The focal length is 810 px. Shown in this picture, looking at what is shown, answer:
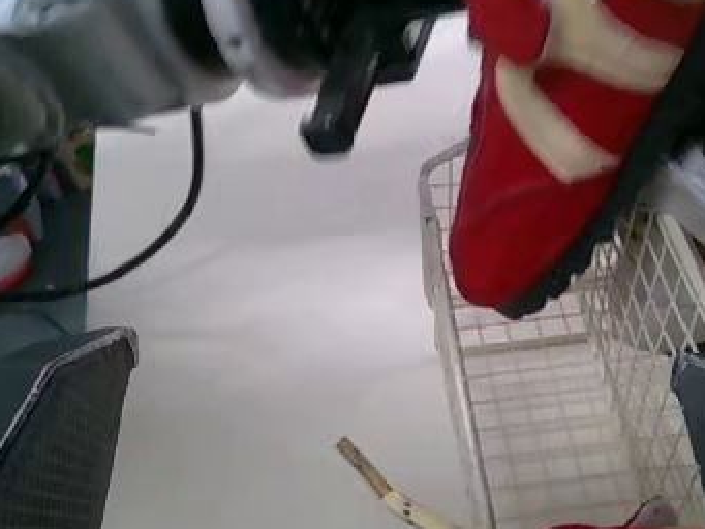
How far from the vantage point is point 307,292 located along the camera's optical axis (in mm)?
398

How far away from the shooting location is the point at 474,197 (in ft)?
0.717

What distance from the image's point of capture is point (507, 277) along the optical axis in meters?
0.230

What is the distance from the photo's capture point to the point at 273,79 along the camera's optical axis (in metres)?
0.249

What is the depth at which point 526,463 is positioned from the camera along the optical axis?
31.2cm

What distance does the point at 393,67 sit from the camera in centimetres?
24.4

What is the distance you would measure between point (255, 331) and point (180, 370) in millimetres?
40

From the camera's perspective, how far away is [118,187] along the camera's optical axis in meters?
0.478

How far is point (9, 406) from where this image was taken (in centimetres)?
7.0

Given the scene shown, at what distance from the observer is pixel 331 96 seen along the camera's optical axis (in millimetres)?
221

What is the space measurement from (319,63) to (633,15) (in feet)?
0.350

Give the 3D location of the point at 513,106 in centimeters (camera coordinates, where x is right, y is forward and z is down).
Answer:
(3.7, 19.0, -3.6)

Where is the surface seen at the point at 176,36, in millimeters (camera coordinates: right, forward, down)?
(-56, 260, -72)

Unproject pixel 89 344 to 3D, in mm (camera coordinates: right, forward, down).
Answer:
(-29, 88, 9)

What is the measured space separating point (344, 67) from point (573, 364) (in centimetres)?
17.8
